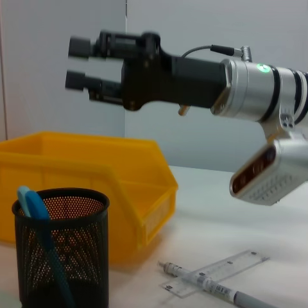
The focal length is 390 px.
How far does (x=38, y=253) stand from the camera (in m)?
0.31

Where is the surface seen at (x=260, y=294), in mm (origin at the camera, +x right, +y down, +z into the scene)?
(105, 139, 394)

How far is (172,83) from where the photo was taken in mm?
358

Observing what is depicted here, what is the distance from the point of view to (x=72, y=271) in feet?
1.03

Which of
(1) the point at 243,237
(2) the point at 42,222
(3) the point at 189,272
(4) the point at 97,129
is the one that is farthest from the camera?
(4) the point at 97,129

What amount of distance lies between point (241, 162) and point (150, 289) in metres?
0.57

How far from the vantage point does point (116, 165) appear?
0.54m

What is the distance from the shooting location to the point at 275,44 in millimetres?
844

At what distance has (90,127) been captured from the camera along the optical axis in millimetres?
776

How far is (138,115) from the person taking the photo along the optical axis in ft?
3.04

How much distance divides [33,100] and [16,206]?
0.979 ft

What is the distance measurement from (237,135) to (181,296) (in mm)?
589

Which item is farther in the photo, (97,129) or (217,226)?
(97,129)

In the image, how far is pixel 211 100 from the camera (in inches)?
14.58

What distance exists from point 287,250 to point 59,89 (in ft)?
1.41

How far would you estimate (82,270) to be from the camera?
31.8 centimetres

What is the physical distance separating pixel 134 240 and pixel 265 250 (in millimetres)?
175

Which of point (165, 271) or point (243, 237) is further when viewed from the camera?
point (243, 237)

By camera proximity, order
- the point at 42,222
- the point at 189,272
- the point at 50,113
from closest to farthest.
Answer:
the point at 42,222 < the point at 189,272 < the point at 50,113

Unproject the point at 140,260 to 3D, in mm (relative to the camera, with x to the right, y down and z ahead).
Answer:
(-15, 123, 454)

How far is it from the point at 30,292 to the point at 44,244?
0.05 meters

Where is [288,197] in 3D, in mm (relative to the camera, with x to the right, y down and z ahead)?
(228, 74, 680)

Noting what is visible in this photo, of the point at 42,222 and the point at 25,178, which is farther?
the point at 25,178
